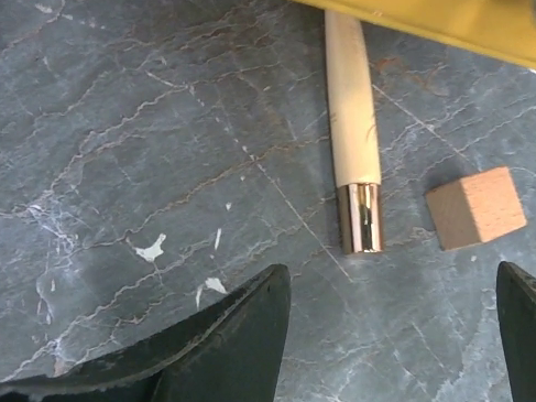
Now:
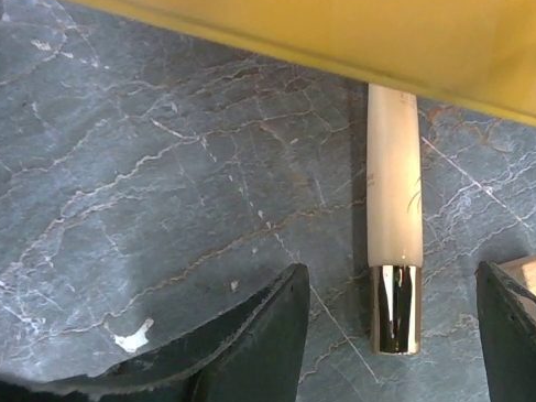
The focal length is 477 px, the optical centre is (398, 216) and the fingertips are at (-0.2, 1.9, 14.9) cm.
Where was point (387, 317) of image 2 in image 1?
[354, 227]
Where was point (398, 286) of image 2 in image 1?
[364, 200]
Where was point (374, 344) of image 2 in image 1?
[346, 249]
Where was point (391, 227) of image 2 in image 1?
[353, 154]
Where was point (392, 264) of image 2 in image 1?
[356, 183]
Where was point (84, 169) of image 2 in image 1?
[94, 113]
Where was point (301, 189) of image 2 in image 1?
[276, 128]
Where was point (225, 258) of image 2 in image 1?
[219, 184]
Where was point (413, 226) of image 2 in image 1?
[371, 153]
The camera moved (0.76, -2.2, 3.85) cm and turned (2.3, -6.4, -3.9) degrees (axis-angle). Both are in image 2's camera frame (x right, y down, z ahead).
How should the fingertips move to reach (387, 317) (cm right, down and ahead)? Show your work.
In image 1: (354, 227)
Lens distortion: small
With the camera's turn undone = (354, 227) rotated by (-2.3, 6.4, 3.9) degrees = (406, 245)
Disparity in y = 245 - 317 = -72 px
Pixels from centre = 245 - 216 = 29 px
Depth = (focal length × move down - pixels from centre × move ahead) / disparity = (477 × (-2.2) - 29 × 3.85) / (-72) = (-1049.4 - 111.65) / (-72) = -1161.05 / (-72) = 16.1 cm
Right of the camera = (x - centre x) × depth / focal length = (387 - 398) × 16.1 / 477 = -0.4 cm
Down from the camera = (y - centre y) × depth / focal length = (317 - 216) × 16.1 / 477 = 3.4 cm
Offset = (right, down, depth) - fingertips = (-0.4, 3.4, 16.1) - (-0.2, 1.9, 14.9) = (-0.2, 1.5, 1.2) cm
Between the fingers? no
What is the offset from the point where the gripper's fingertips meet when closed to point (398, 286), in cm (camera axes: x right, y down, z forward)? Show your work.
In image 1: (364, 200)
Lens distortion: small
With the camera's turn undone = (364, 200) rotated by (-2.3, 6.4, 3.9) degrees = (418, 219)
Disparity in y = 219 - 286 = -67 px
Pixels from centre = 219 - 216 = 3 px
Depth = (focal length × move down - pixels from centre × move ahead) / disparity = (477 × (-2.2) - 3 × 3.85) / (-67) = (-1049.4 - 11.55) / (-67) = -1060.95 / (-67) = 15.8 cm
Right of the camera = (x - centre x) × depth / focal length = (398 - 398) × 15.8 / 477 = 0.0 cm
Down from the camera = (y - centre y) × depth / focal length = (286 - 216) × 15.8 / 477 = 2.3 cm
Offset = (right, down, depth) - fingertips = (0.0, 2.3, 15.8) - (-0.2, 1.9, 14.9) = (0.2, 0.4, 0.9) cm
Between the fingers? yes
